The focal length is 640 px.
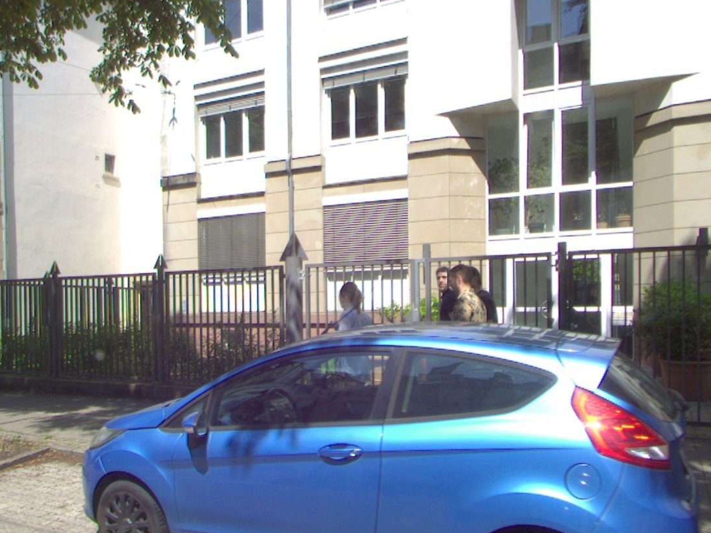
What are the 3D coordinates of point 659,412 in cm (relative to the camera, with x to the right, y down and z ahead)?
(138, 65, 305)

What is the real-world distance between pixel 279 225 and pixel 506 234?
213 inches

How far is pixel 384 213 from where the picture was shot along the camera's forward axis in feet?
49.3

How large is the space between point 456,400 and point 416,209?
1132 cm

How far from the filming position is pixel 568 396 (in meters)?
3.02

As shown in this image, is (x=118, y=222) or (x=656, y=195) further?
(x=118, y=222)

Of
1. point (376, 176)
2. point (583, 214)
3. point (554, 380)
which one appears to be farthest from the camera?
point (376, 176)

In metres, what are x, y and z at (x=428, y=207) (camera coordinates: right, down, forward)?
(1.57, -1.24, 14.47)

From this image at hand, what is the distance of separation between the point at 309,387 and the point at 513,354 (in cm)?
206

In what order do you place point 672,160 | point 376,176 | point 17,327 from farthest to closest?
point 376,176
point 672,160
point 17,327

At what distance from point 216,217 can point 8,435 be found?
33.6ft

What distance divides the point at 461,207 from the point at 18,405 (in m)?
9.57

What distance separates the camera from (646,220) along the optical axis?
1309 centimetres

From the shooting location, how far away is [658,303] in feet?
34.8

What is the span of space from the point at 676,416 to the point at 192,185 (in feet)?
51.0

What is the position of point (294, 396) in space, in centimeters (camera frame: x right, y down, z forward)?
(-44, 91, 458)

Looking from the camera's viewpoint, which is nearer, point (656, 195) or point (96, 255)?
point (656, 195)

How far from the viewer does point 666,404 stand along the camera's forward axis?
10.2ft

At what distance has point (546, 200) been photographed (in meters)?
15.3

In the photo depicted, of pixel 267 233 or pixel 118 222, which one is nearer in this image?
pixel 267 233

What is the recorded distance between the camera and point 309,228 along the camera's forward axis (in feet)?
51.3

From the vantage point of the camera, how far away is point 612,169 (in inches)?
797

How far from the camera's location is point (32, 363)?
39.4 feet
